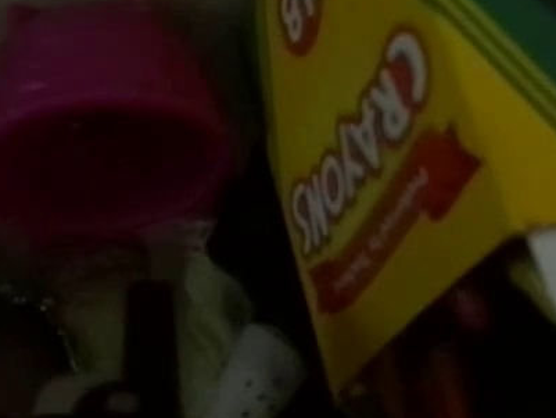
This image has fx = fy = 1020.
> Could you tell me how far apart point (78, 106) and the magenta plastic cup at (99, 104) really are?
0.4 centimeters.
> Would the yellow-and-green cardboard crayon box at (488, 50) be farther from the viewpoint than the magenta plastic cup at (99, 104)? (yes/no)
No.
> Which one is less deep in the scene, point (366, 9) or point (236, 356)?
Point (366, 9).
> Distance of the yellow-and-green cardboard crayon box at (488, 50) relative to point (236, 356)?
14.6 centimeters.
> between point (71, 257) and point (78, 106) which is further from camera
Point (71, 257).
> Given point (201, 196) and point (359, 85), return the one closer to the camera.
Point (359, 85).
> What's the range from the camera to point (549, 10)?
15.9 centimeters.
